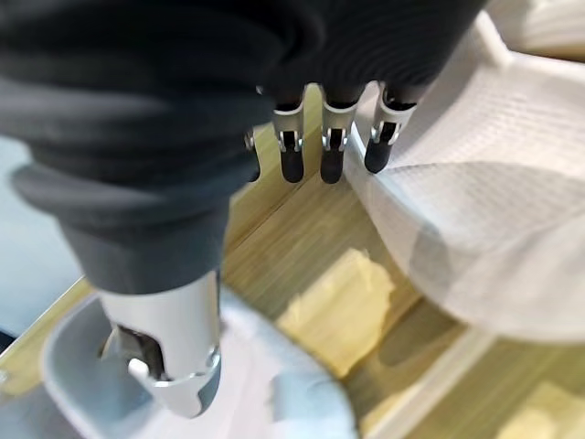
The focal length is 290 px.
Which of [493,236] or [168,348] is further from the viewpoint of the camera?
[493,236]

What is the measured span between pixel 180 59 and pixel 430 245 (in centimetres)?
14.7

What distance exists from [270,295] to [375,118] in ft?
0.50

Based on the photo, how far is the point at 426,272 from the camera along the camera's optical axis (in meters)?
0.15

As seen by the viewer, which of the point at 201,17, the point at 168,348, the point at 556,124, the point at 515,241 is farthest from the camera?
the point at 556,124

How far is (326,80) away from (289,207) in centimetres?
20.5

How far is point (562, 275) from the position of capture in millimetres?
108

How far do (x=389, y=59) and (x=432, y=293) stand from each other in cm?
12.4

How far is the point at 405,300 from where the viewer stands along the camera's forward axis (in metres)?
0.18

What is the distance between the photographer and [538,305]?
113mm

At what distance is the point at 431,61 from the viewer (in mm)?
66

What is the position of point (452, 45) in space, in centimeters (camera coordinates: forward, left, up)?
(6.2, -3.7, 4.1)

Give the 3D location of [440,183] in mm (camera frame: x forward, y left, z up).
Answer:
(183, -101, 31)

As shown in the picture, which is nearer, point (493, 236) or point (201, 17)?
point (201, 17)

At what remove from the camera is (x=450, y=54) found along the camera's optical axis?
66mm

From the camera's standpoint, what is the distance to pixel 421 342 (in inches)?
6.79

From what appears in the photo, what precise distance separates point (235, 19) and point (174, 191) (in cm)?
2.8

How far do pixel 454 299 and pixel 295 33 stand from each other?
0.14 m

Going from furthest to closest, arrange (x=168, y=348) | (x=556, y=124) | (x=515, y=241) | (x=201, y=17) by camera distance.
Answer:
(x=556, y=124)
(x=515, y=241)
(x=168, y=348)
(x=201, y=17)

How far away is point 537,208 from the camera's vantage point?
153 mm

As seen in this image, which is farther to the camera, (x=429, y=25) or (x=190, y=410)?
(x=190, y=410)

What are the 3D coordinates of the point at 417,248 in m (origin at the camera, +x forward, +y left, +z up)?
(0.158, -0.075, -0.008)

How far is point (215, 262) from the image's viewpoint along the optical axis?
65mm
